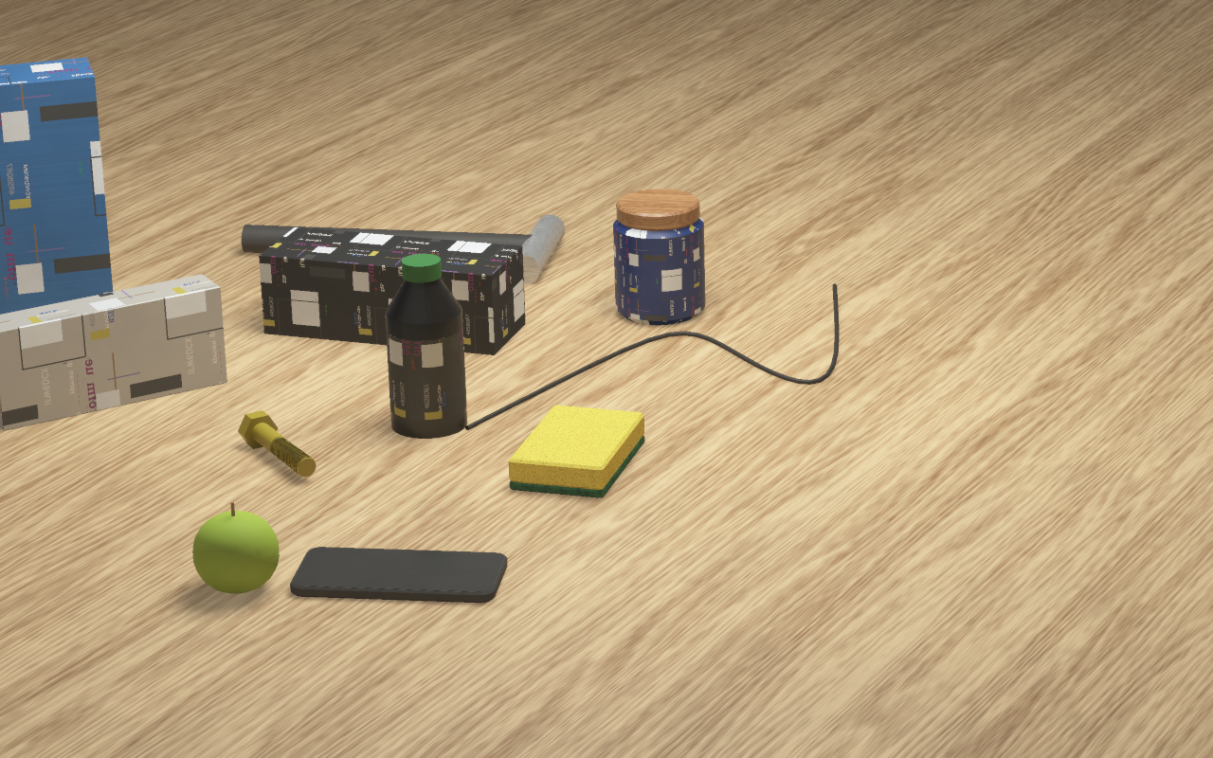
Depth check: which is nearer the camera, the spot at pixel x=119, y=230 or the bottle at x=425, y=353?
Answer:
the bottle at x=425, y=353
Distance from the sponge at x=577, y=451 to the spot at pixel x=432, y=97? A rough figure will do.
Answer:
1.0 m
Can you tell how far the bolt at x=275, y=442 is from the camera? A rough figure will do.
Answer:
2.6 m
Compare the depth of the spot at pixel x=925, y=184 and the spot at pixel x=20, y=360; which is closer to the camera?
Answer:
the spot at pixel x=20, y=360
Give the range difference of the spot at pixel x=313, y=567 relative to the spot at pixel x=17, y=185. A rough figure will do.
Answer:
-0.5 m
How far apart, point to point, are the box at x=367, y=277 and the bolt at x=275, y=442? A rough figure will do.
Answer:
0.3 m
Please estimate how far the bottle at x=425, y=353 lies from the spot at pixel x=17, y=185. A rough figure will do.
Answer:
0.5 m
